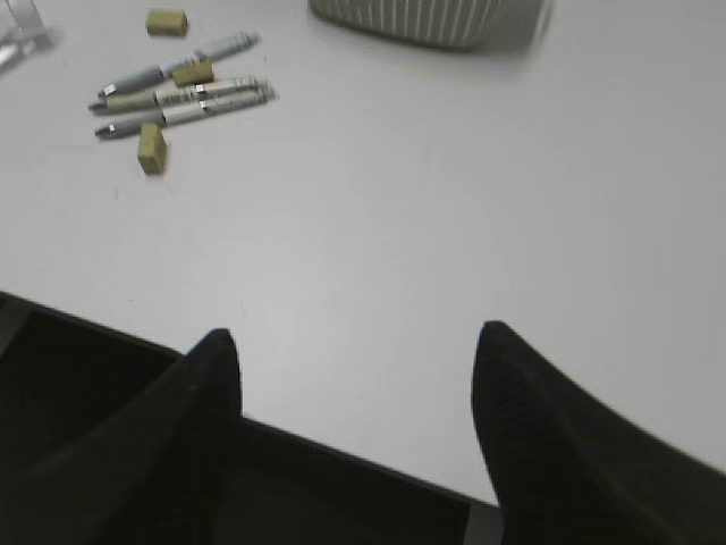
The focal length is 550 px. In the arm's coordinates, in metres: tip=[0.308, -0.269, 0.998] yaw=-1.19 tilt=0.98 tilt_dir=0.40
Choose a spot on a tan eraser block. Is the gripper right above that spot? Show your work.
Tan eraser block: pixel (152, 147)
Where the gripper would land: (369, 509)
Offset right in the image ≈ -0.153 m
Offset up in the image ≈ 0.243 m
Image right, in the arm's axes = (cos(yaw), sin(yaw)) = (cos(-1.19), sin(-1.19)) = (0.372, -0.928)
Image up, in the arm's axes = (-sin(yaw), cos(yaw)) = (0.928, 0.372)
Move = offset right × image right + offset up × image up = -0.153 × (0.372, -0.928) + 0.243 × (0.928, 0.372) = (0.169, 0.232) m
New position = tip + move = (0.308, -0.269) + (0.169, 0.232) = (0.477, -0.037) m
Length of the move = √(0.169² + 0.232²) = 0.287 m
Lined up (within 0.02 m)? 0.287 ≥ 0.02, so no
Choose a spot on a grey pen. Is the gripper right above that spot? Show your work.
Grey pen: pixel (218, 50)
Where the gripper would land: (369, 509)
Offset right in the image ≈ -0.123 m
Offset up in the image ≈ 0.368 m
Image right, in the arm's axes = (cos(yaw), sin(yaw)) = (cos(-1.19), sin(-1.19)) = (0.372, -0.928)
Image up, in the arm's axes = (-sin(yaw), cos(yaw)) = (0.928, 0.372)
Move = offset right × image right + offset up × image up = -0.123 × (0.372, -0.928) + 0.368 × (0.928, 0.372) = (0.296, 0.251) m
New position = tip + move = (0.308, -0.269) + (0.296, 0.251) = (0.604, -0.018) m
Length of the move = √(0.296² + 0.251²) = 0.388 m
Lined up (within 0.02 m)? 0.388 ≥ 0.02, so no
